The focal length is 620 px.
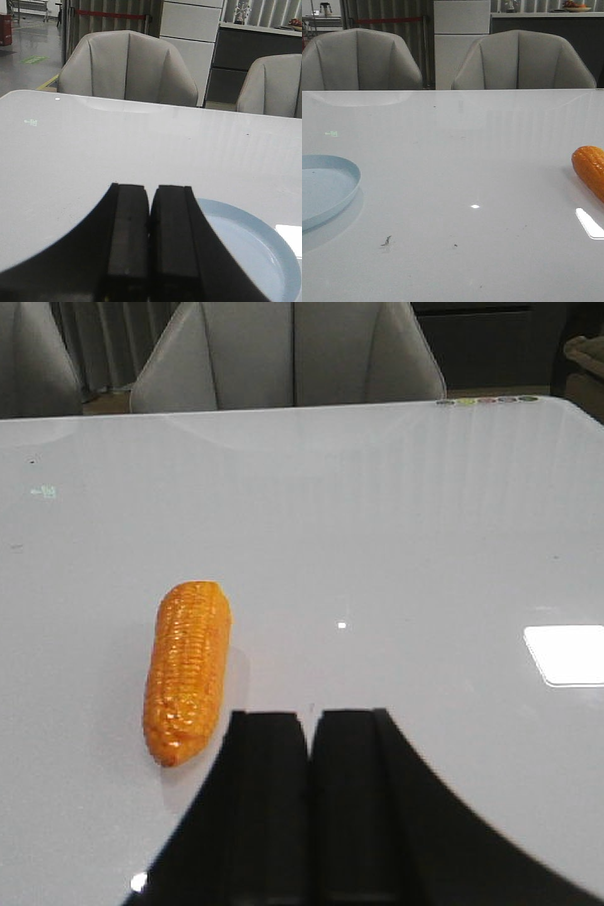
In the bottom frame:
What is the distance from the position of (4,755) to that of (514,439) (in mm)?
612

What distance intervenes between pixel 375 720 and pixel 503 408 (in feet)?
2.611

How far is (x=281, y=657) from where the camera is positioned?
39.2cm

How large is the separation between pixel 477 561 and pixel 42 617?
0.326 m

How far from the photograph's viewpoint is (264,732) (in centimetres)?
10.6

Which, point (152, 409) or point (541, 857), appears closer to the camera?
point (541, 857)

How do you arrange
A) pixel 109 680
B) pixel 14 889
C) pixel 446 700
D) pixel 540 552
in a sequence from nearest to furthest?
pixel 14 889 < pixel 446 700 < pixel 109 680 < pixel 540 552

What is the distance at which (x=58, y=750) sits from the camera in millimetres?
334

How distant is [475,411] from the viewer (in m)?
0.806

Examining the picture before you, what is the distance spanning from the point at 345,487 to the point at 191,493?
153mm

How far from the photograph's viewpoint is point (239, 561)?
19.57 inches

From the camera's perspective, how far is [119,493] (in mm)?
621

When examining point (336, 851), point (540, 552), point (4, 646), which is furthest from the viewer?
point (540, 552)

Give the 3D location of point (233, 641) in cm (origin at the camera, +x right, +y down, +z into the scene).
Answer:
(-4.5, 2.4, 40.9)

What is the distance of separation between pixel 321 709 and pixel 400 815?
0.895 feet

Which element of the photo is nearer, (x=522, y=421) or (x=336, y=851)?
(x=336, y=851)

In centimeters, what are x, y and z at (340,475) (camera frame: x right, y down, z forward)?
(4.0, -13.4, 64.1)

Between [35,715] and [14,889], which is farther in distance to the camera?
[35,715]

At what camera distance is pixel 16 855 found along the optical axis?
11.09 inches

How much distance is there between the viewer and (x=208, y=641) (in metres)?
0.344

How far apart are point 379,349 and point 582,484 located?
0.450 metres

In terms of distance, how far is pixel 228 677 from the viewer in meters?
0.378

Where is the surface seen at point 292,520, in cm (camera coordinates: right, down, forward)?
(-0.9, -7.6, 55.7)
